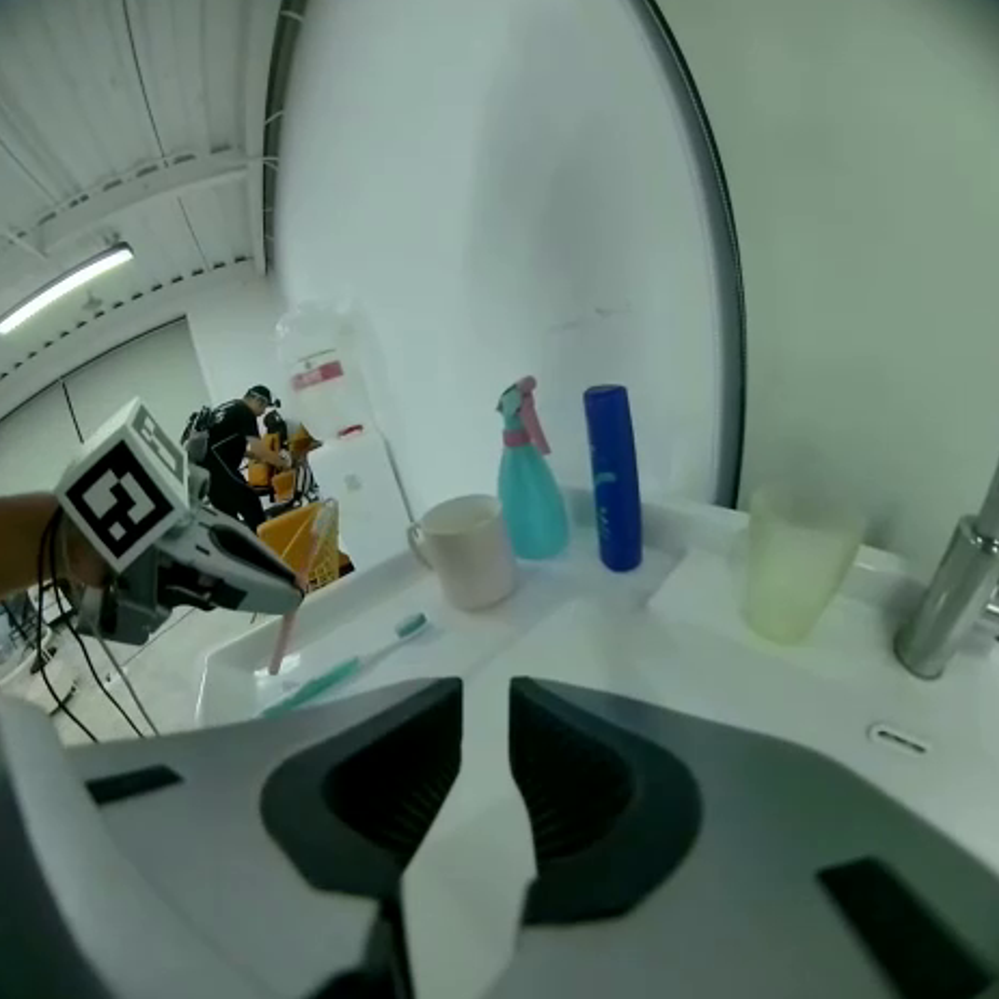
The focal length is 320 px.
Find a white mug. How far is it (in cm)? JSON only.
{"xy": [460, 538], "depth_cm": 28.1}
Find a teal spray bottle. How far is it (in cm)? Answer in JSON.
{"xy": [531, 503], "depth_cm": 35.2}
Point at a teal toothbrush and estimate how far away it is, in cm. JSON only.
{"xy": [413, 624], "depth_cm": 30.4}
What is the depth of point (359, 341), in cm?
101.5
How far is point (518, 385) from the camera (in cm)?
28.5
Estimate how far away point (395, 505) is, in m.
1.256
